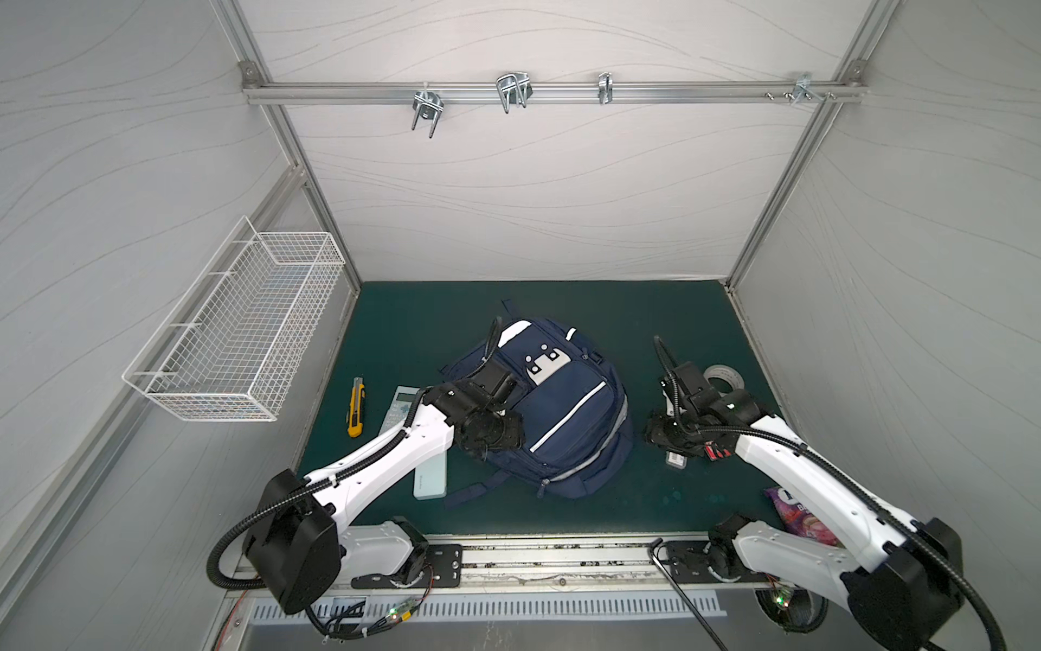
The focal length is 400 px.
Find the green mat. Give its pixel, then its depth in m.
(379, 313), 1.202 m
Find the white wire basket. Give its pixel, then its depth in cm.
(272, 290), 78.0 cm
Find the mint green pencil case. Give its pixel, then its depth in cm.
(431, 477), 83.9 cm
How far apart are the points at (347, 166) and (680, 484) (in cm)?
107.7
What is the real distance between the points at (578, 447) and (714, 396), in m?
0.322
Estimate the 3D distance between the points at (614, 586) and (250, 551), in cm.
60.2
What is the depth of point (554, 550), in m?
0.776
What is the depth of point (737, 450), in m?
0.551
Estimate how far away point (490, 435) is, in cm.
68.3
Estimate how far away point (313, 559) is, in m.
0.395
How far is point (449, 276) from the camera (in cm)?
126.7
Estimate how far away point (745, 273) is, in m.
1.222
